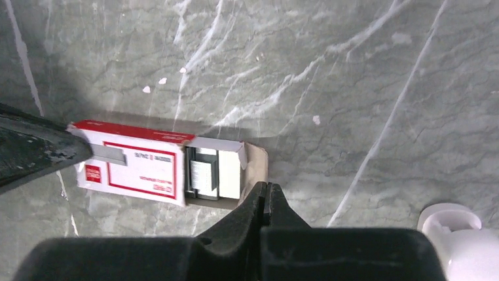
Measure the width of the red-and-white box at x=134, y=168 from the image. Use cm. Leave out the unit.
3.9

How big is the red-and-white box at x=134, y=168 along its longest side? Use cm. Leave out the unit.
9.7

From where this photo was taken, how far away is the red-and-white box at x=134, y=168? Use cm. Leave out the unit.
15.4

